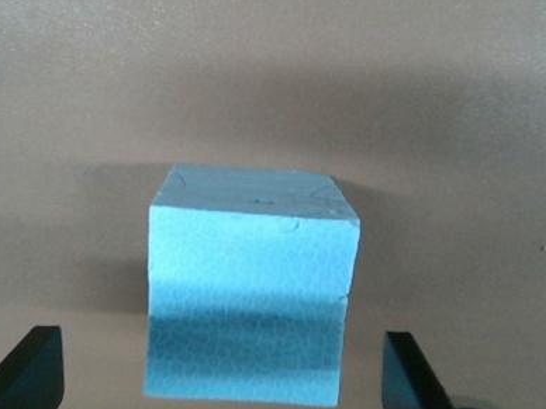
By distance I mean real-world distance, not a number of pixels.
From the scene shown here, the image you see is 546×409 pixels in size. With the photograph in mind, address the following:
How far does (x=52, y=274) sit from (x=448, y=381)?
0.557 ft

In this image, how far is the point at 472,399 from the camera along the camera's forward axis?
24.3 centimetres

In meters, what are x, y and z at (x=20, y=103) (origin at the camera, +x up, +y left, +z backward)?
(0.037, 0.093, -0.196)

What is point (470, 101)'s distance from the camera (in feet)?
0.676

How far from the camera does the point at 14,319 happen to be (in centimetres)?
22.0

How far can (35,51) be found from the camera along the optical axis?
0.191m

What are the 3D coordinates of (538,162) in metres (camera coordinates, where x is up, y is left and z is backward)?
(0.017, -0.104, -0.215)

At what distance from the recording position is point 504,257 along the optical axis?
8.87 inches

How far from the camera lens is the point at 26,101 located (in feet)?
0.641

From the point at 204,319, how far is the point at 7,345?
0.111 m

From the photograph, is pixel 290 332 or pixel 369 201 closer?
pixel 290 332

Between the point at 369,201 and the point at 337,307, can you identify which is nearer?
the point at 337,307

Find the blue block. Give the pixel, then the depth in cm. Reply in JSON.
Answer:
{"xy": [251, 278], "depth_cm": 15.8}

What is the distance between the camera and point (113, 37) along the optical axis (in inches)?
7.52

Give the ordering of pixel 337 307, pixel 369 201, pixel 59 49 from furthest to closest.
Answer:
pixel 369 201 > pixel 59 49 > pixel 337 307

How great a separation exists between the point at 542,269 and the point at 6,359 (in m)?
0.199

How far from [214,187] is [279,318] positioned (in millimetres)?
46

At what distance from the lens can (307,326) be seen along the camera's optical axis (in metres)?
0.162
